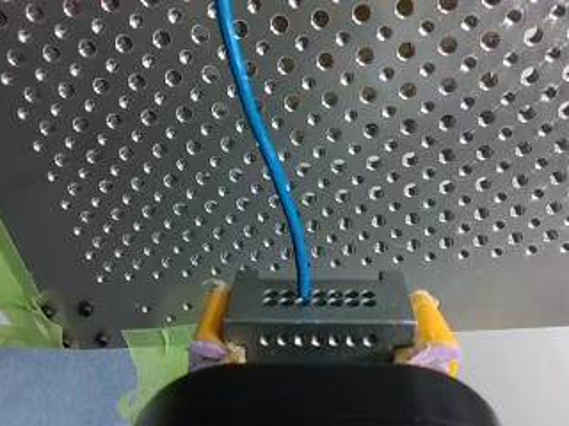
Can you tell me which is farther away, the spot at pixel (496, 55) or the spot at pixel (322, 375)?
the spot at pixel (496, 55)
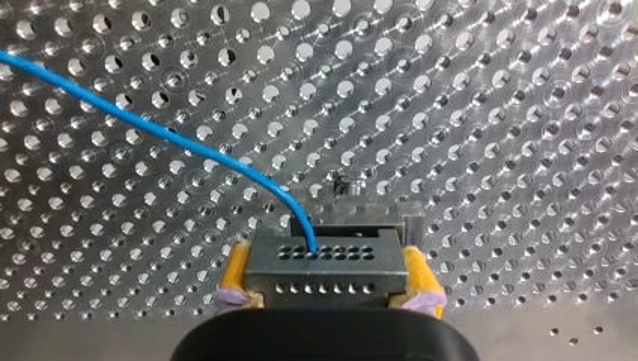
Can you tell me which is farther away, the spot at pixel (337, 254) or the spot at pixel (437, 330)?
the spot at pixel (337, 254)
